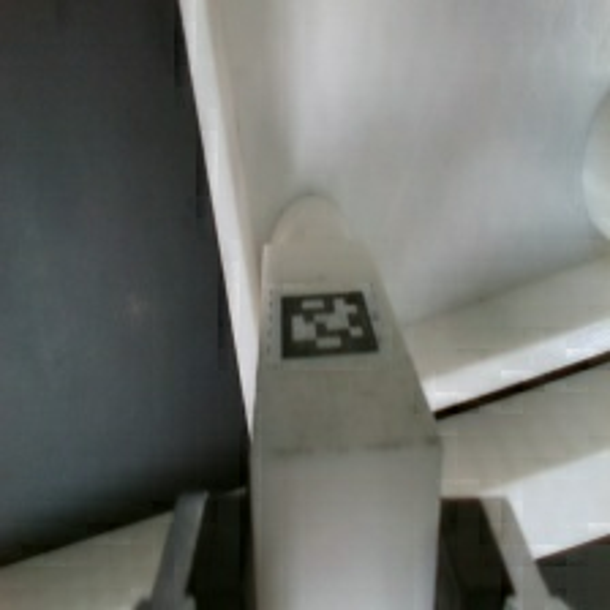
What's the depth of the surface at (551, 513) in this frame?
~151 mm
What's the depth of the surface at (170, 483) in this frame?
~171 mm
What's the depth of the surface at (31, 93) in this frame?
~139 mm
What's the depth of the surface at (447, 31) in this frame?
~141 mm
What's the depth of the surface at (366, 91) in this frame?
~143 mm
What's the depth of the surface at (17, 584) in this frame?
~169 mm
